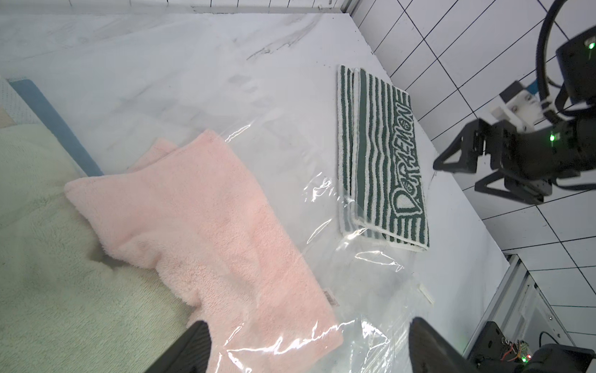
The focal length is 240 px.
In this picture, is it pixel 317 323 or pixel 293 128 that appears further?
pixel 293 128

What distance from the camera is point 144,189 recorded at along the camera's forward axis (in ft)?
0.882

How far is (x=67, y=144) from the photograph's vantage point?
0.267 metres

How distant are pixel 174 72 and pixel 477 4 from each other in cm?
56.6

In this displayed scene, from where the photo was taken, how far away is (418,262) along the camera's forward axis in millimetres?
435

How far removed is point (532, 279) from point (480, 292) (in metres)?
0.187

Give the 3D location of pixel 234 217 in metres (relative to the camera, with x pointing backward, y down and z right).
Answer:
(-0.305, 0.037, -0.080)

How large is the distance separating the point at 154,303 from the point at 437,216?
508 mm

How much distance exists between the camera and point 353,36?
619 millimetres

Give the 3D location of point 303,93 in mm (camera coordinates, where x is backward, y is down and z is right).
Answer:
(-466, -167, 12)

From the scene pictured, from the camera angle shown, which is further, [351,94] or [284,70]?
[351,94]

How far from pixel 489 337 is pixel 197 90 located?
62.9cm

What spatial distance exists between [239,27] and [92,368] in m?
0.497

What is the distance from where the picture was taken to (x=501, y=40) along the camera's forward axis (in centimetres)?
45.7

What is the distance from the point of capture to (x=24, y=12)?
307 mm

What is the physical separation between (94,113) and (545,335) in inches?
34.76

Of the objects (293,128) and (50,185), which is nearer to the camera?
(50,185)

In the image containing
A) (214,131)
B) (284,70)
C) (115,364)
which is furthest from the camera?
(284,70)

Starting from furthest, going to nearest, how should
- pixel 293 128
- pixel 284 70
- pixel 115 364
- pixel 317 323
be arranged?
pixel 284 70 → pixel 293 128 → pixel 317 323 → pixel 115 364

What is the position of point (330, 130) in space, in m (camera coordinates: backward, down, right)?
(-0.460, -0.099, 0.062)

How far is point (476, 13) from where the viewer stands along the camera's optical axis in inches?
18.64

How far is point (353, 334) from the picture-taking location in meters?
0.336

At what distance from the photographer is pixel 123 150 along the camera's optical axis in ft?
0.965
